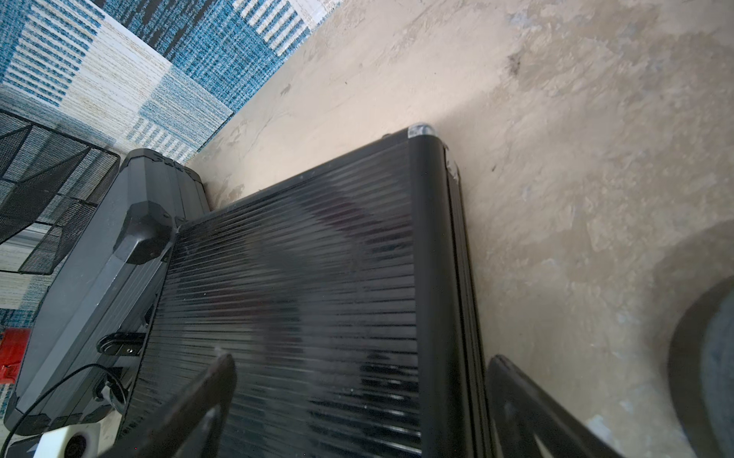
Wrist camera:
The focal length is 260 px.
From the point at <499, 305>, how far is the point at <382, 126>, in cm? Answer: 17.9 centimetres
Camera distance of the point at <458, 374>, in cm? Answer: 11.0 centimetres
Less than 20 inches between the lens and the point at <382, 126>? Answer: yep
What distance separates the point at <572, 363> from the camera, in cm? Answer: 12.8 centimetres
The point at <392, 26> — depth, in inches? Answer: 11.6 inches
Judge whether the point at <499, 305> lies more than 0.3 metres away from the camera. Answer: nope
